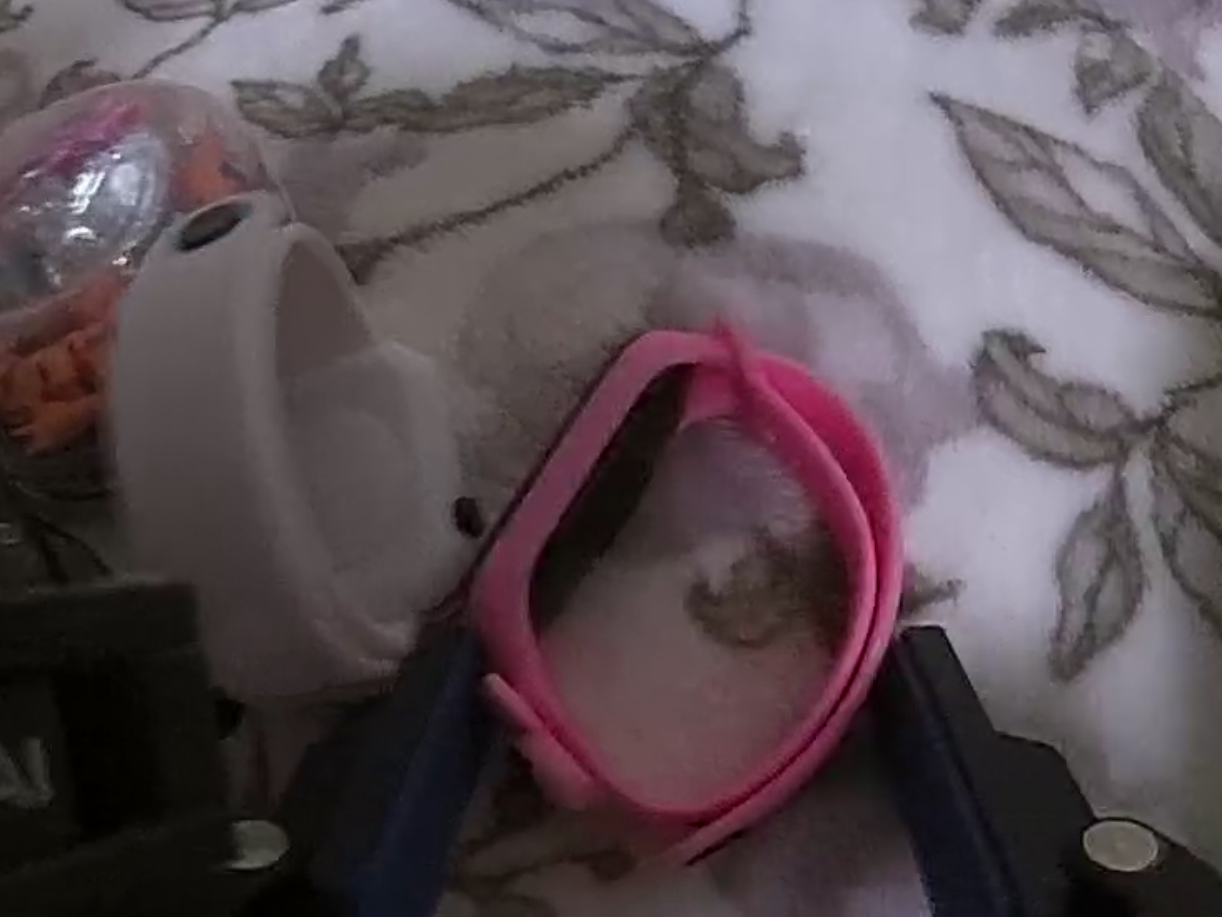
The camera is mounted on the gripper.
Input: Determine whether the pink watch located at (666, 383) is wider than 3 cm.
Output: Yes.
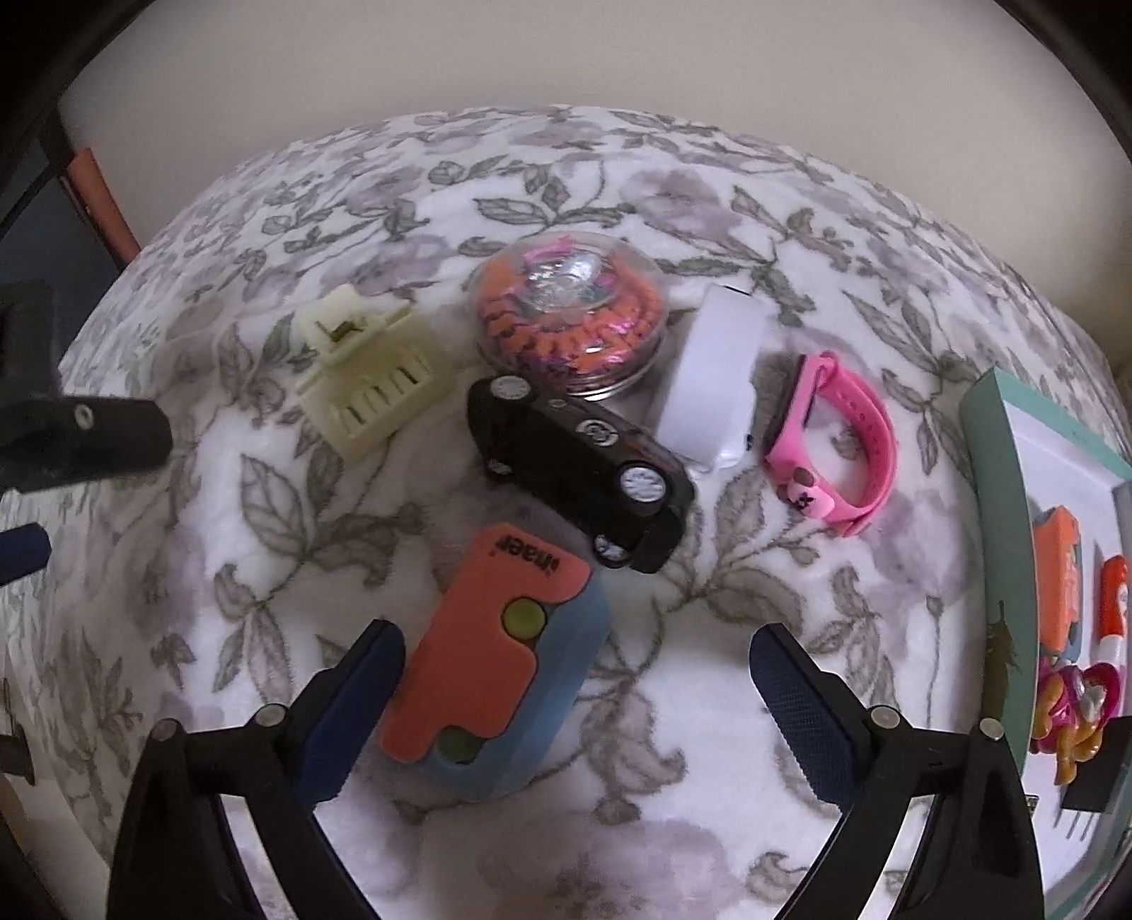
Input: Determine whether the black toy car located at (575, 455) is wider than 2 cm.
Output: Yes.
